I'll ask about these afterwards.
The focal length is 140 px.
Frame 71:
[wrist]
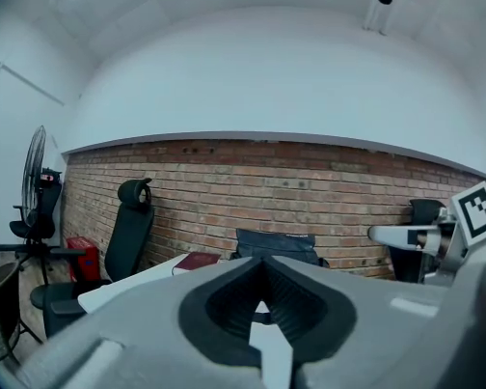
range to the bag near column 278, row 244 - 49.8cm.
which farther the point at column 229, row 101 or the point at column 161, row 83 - The point at column 161, row 83.
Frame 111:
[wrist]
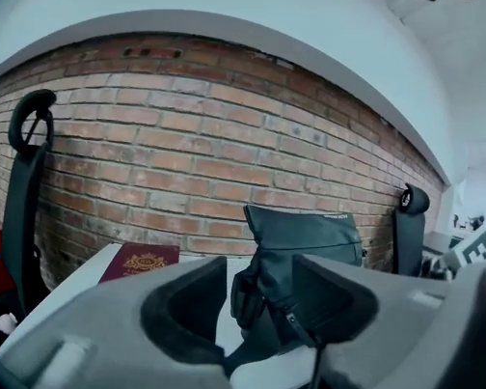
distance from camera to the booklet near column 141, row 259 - 30.3cm.
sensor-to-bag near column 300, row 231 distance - 21.9cm.
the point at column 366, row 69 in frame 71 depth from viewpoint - 54.0cm.
